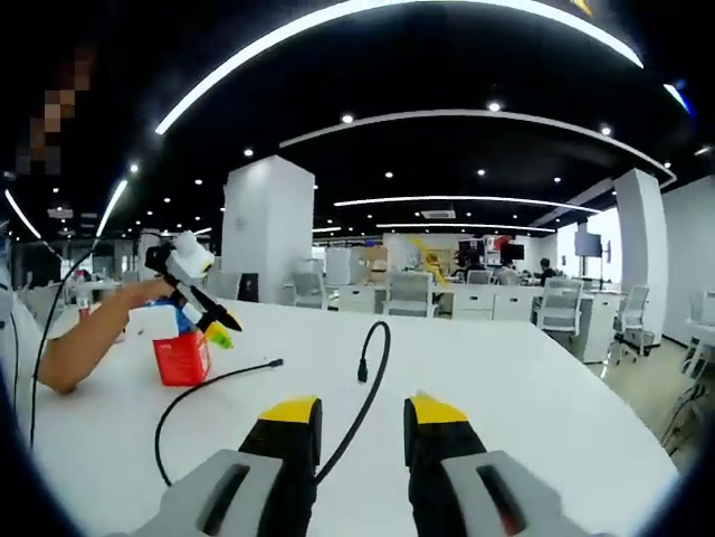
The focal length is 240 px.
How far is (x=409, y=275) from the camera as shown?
2.17 m

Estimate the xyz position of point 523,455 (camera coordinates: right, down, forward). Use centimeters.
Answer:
(17.6, 18.6, 15.7)

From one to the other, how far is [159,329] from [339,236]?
16.944ft

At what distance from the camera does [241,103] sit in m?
1.76

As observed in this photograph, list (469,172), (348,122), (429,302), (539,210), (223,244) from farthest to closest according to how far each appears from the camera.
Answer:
(539,210) → (469,172) → (223,244) → (348,122) → (429,302)

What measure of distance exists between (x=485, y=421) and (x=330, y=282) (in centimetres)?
233.3

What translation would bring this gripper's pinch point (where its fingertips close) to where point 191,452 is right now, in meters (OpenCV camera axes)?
(-0.195, 0.129, 0.030)

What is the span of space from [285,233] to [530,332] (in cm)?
300.7

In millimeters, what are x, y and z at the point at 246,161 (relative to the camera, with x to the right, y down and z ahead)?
(-1786, -1917, 3050)

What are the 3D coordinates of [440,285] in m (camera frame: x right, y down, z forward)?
(0.808, 0.022, 2.279)

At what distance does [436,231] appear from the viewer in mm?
5687

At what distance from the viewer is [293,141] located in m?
2.66

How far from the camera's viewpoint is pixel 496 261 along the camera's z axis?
478.9 cm

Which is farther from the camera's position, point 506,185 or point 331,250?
point 506,185

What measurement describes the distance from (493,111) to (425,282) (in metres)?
2.07

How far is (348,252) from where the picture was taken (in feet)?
7.93

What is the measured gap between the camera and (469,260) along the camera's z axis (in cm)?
424.6

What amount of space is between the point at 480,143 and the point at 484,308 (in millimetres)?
2373

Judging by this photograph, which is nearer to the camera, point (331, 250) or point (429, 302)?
point (429, 302)

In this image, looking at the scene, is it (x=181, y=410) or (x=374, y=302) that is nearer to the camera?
(x=181, y=410)

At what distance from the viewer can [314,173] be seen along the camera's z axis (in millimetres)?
3917

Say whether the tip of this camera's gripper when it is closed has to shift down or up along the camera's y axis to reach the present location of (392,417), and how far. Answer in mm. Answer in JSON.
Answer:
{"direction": "down", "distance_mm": 121}

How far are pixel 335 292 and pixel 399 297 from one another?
70.8 cm

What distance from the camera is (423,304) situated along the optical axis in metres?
2.10

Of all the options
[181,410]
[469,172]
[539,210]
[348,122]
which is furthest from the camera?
[539,210]

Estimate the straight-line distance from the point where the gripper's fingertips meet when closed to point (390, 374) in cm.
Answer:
30.9

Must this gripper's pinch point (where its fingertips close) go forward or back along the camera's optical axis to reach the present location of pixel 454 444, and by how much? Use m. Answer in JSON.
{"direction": "back", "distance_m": 0.064}
